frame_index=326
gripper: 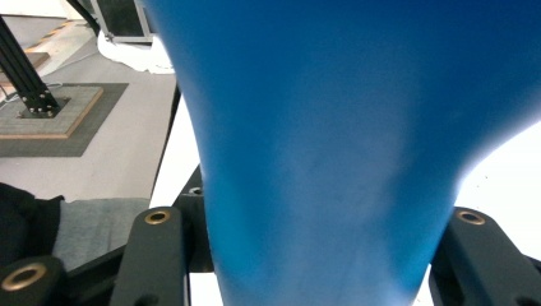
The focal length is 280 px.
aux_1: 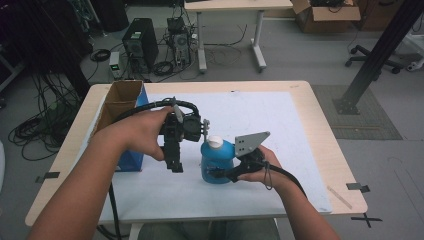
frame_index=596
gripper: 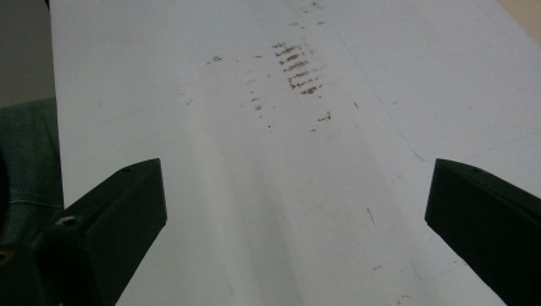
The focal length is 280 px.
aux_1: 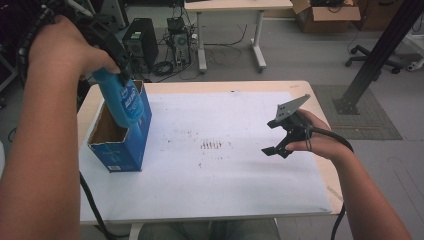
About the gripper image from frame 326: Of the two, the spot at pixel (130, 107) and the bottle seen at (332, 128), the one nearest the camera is the bottle seen at (332, 128).
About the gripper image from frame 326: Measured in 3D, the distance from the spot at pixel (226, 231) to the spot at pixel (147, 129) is 54 inches.
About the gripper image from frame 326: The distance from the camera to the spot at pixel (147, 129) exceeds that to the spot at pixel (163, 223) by 49 inches.
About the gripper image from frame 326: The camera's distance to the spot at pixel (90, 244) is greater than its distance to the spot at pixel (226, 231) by 11 inches.
